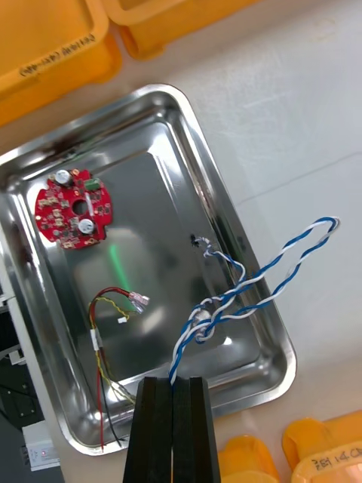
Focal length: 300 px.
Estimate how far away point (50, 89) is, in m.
0.341
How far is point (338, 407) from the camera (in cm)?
30.5
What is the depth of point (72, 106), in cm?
36.5
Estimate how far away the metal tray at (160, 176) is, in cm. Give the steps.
Physical size ≈ 25.4 cm
Edges: (22, 313), (238, 221)
Size in pixels = √((238 − 22)² + (313 − 221)²) = 235 px
Distance from the camera = focal length × physical size ÷ size in pixels = 300 × 25.4 ÷ 235 = 32.4 cm
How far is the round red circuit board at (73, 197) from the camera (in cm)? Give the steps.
Physical size ≈ 9.4 cm
Edges: (73, 169), (73, 248)
Size in pixels = 248 − 169 = 79 px
Distance from the camera = focal length × physical size ÷ size in pixels = 300 × 9.4 ÷ 79 = 35.7 cm
